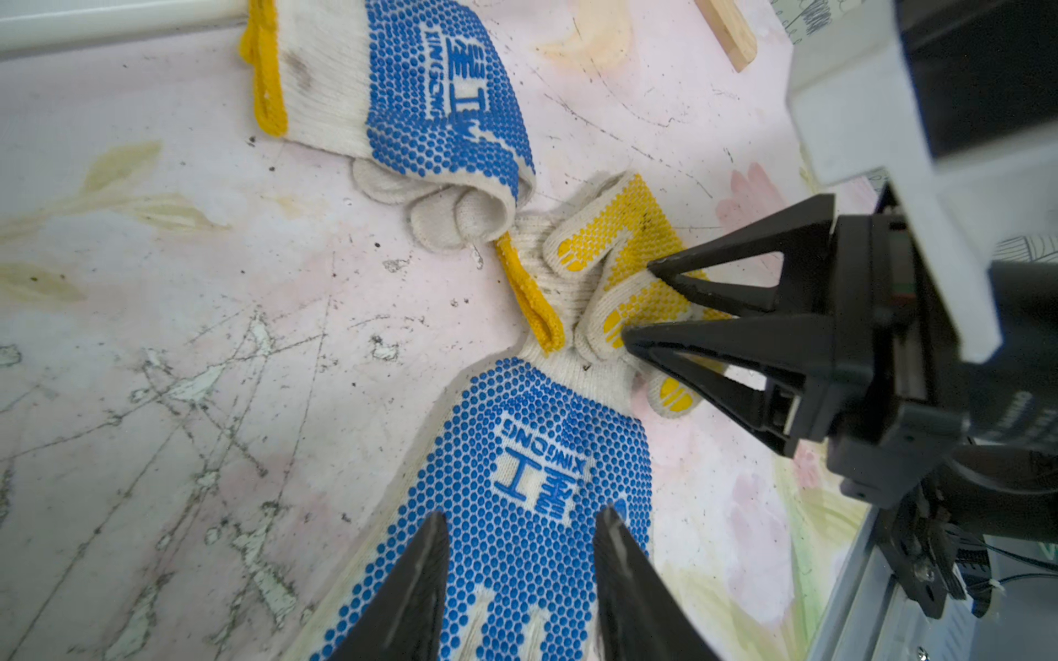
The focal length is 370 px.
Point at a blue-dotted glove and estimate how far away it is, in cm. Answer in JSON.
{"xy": [380, 79], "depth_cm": 17.3}
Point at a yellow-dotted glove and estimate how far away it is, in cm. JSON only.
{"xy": [619, 232], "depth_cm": 21.1}
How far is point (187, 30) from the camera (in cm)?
15.9
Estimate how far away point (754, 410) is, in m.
0.162
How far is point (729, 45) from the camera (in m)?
0.356
